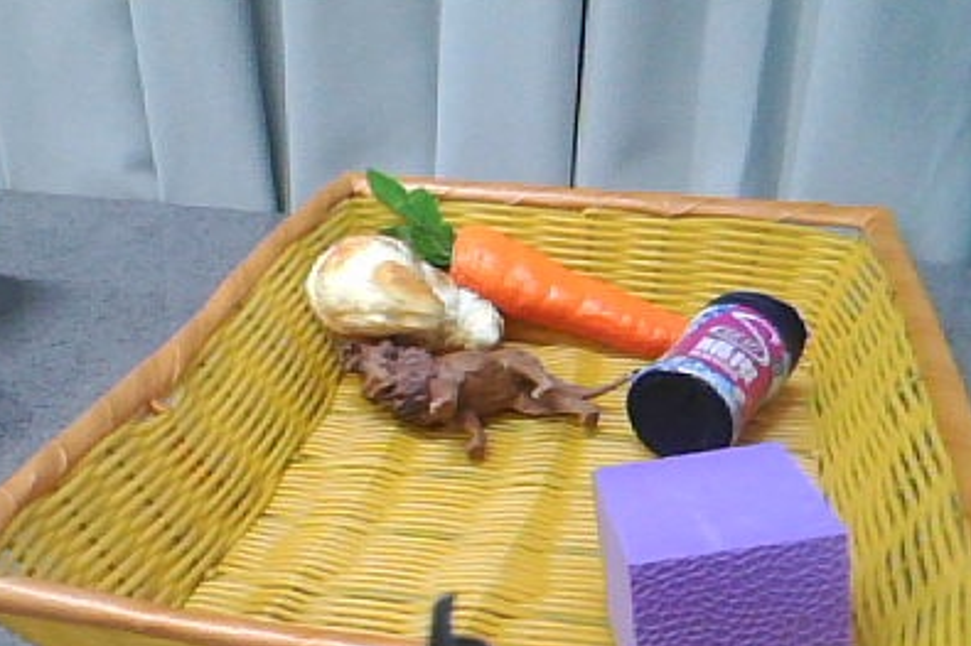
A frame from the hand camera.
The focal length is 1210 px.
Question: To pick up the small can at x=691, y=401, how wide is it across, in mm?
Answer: 43 mm

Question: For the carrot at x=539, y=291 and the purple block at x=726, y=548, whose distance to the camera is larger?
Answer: the carrot

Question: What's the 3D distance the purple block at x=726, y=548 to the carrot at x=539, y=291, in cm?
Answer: 27.6 cm

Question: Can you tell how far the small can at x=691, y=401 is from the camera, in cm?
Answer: 48.8 cm

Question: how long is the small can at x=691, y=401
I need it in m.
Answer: 0.087 m

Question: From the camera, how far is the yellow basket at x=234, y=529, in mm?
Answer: 456 mm

